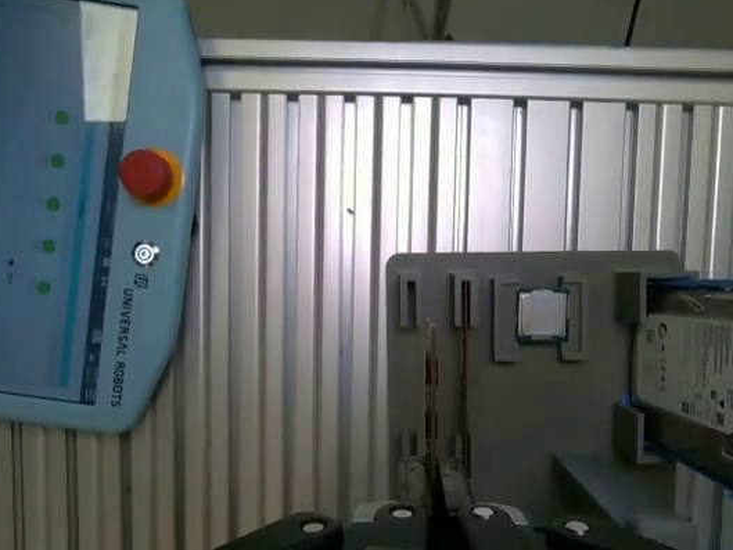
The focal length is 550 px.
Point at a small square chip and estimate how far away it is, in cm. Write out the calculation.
Pixel: (542, 313)
Edge pixels: (543, 290), (543, 341)
Apparent size = 341 - 290 = 51 px
Real size ≈ 3.5 cm
Depth = focal length · real size / apparent size = 550 · 3.5 / 51 = 37.7 cm
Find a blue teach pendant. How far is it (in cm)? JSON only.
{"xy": [58, 234], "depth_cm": 35.7}
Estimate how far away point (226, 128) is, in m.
0.380
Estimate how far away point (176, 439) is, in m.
0.398
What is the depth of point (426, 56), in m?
0.375
